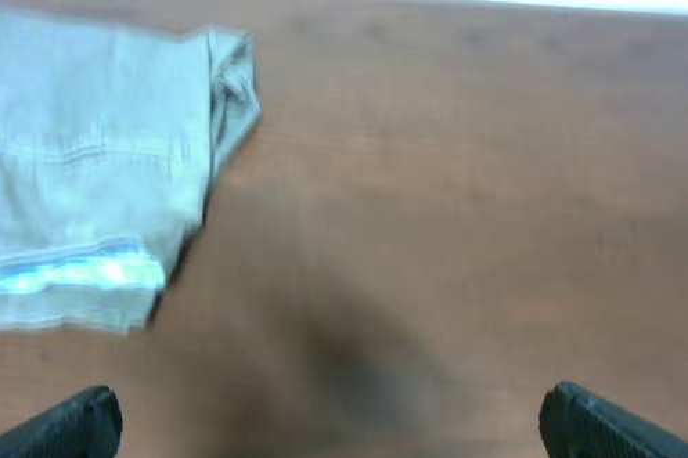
(1) For alignment with the fabric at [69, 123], how should the TCP move across and up or down in its own frame?
A: 19.5 centimetres to the right, 1.1 centimetres up
B: 19.5 centimetres to the left, 1.1 centimetres up
Solution: B
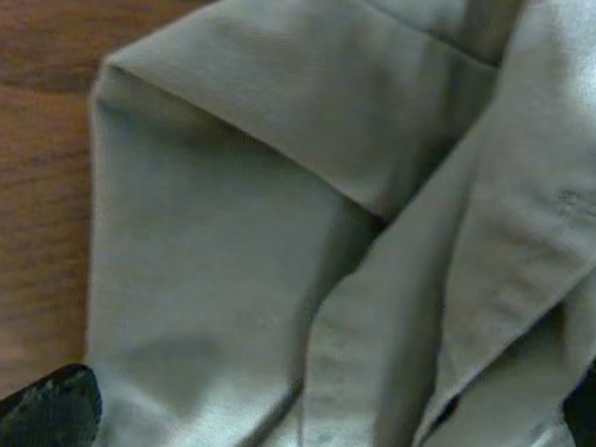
(2) For alignment with the fabric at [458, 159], how should the TCP move across and up or down in its own frame?
A: 2.3 centimetres to the left, 4.1 centimetres up
B: 2.3 centimetres to the right, 4.1 centimetres up
C: 2.3 centimetres to the right, 4.1 centimetres down
D: 2.3 centimetres to the left, 4.1 centimetres down
Solution: B
